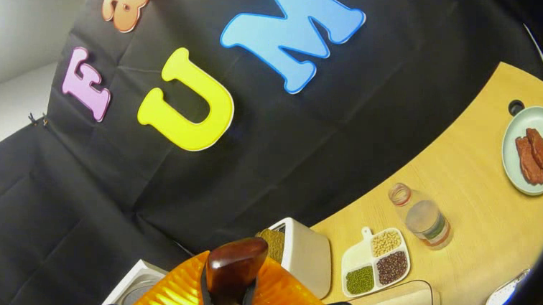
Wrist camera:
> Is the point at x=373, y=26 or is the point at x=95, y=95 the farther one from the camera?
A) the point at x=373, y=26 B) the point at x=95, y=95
B) the point at x=95, y=95
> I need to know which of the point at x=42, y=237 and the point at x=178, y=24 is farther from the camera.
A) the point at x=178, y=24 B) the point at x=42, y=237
B) the point at x=42, y=237
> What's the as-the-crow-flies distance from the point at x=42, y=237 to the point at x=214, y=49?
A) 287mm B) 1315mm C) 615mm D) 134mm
B) 1315mm
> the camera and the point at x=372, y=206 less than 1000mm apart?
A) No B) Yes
B) Yes
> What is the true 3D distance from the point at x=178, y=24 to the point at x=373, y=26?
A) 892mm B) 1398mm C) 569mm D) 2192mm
C) 569mm
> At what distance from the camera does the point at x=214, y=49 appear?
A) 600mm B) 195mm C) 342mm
A) 600mm
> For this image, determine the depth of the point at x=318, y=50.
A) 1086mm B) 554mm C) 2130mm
B) 554mm
